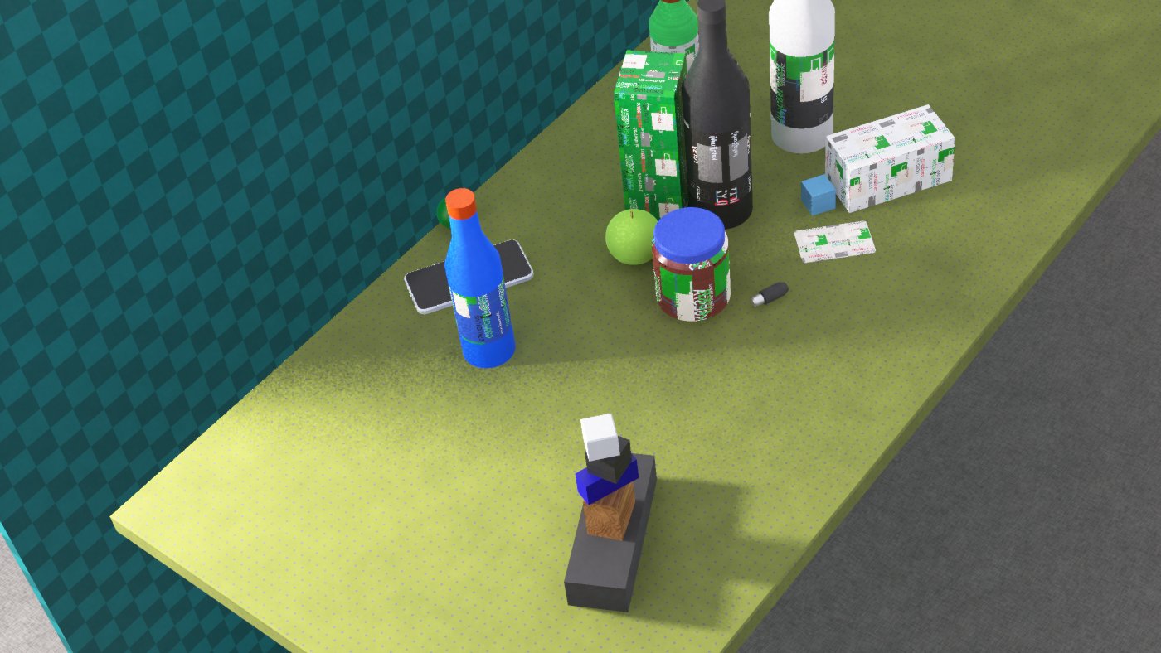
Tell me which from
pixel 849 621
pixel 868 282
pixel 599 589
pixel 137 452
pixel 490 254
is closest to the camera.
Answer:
pixel 599 589

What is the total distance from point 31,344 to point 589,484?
2.555 feet

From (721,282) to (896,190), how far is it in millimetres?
277

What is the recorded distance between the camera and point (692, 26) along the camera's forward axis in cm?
215.6

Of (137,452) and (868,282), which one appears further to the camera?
(137,452)

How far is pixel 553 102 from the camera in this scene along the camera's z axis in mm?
2760

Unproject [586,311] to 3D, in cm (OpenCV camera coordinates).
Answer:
(0.7, -1.8, 200.6)

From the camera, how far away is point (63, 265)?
2.06 meters

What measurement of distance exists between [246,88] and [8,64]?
36.7 cm

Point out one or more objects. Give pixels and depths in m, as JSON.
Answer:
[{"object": "box", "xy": [652, 131], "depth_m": 1.988}, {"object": "card", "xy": [834, 241], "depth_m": 2.044}]

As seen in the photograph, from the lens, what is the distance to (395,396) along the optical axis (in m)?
1.94

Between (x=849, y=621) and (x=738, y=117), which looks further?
(x=849, y=621)

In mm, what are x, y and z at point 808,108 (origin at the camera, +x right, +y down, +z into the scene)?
(274, -262, 2102)

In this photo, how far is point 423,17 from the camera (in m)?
2.41

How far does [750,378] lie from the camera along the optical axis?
1.91 meters

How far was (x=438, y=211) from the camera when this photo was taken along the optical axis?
2.10 metres

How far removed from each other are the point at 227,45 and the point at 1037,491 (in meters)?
1.56

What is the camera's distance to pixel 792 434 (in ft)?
6.08
